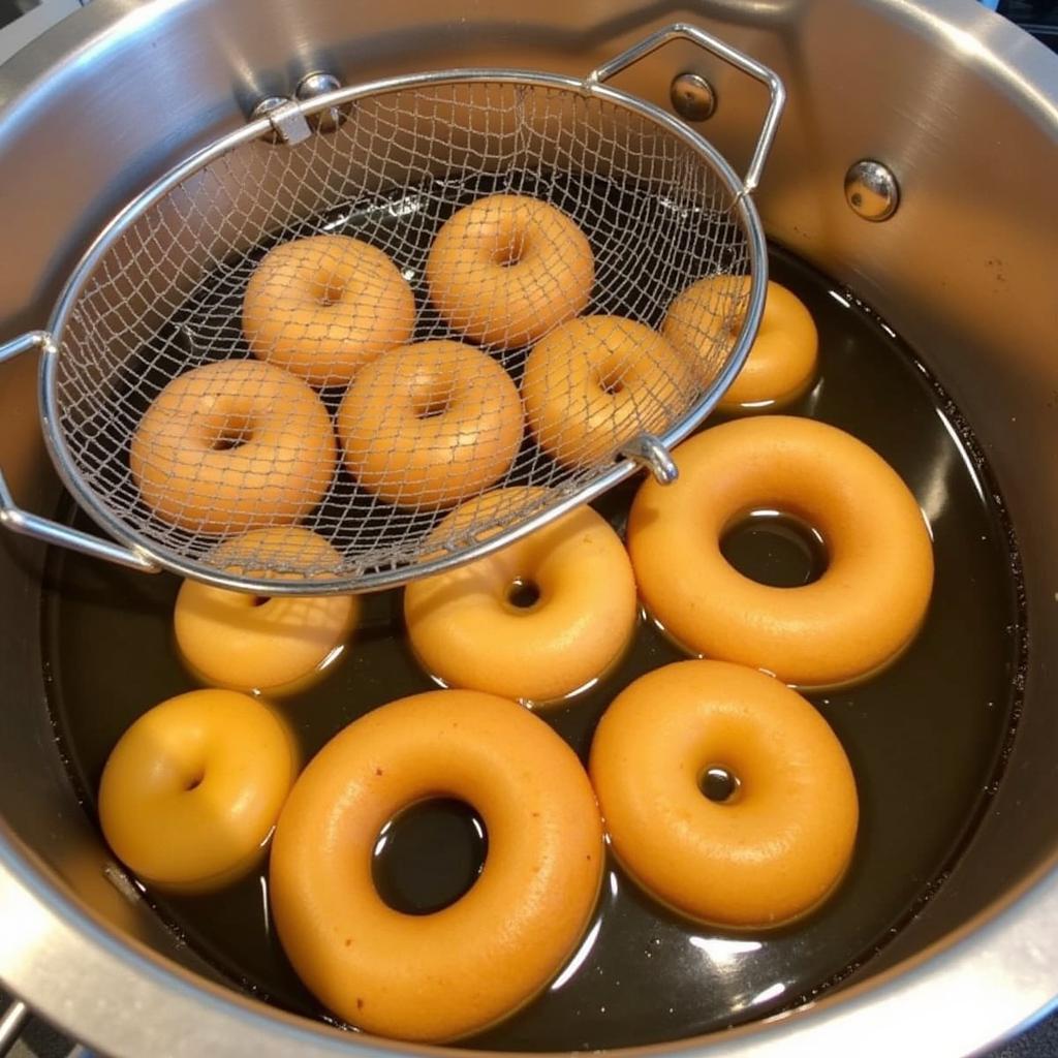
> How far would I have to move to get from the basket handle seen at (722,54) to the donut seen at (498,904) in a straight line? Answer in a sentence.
The basket handle seen at (722,54) and the donut seen at (498,904) sit about 25.2 centimetres from each other.
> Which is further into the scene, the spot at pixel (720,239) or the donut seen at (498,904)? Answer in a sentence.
Of the spot at pixel (720,239) and the donut seen at (498,904), the one sitting further away is the spot at pixel (720,239).
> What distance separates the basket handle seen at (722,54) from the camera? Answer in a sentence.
Seen from the camera, the basket handle seen at (722,54) lies at a depth of 43.1 centimetres.
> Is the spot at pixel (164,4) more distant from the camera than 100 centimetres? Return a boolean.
False
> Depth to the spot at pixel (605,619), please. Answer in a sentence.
From the viewpoint of this photo, the spot at pixel (605,619) is 41.4 centimetres away.
